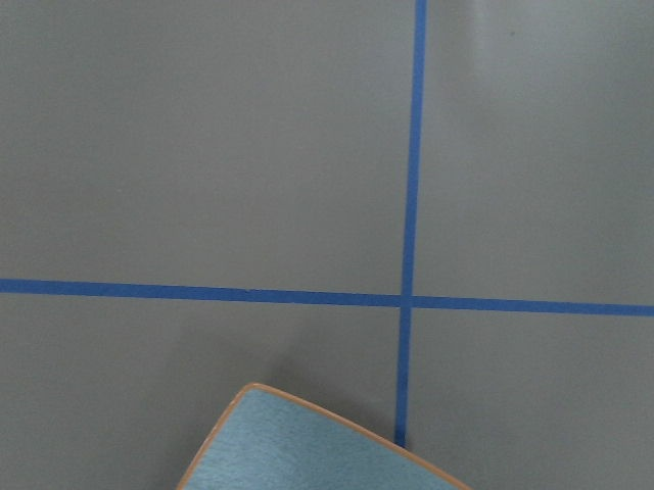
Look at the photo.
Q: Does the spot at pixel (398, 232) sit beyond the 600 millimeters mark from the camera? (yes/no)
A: no
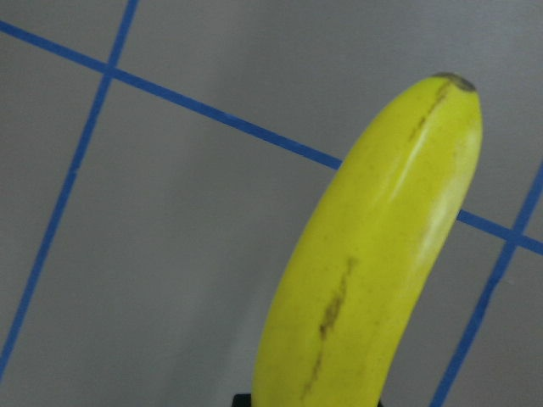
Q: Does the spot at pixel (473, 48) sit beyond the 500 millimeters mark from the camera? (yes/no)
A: no
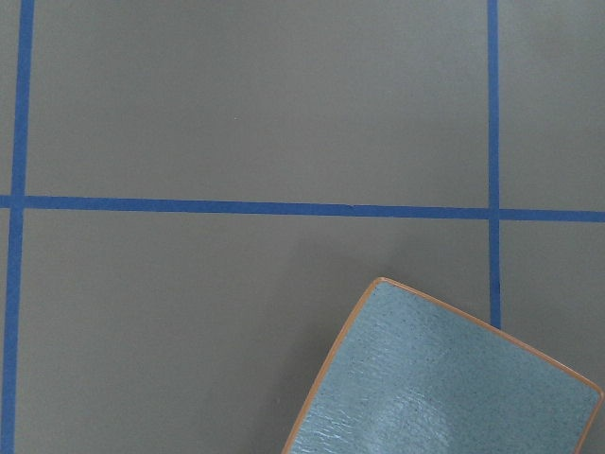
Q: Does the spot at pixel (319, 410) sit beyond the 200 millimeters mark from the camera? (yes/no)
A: yes
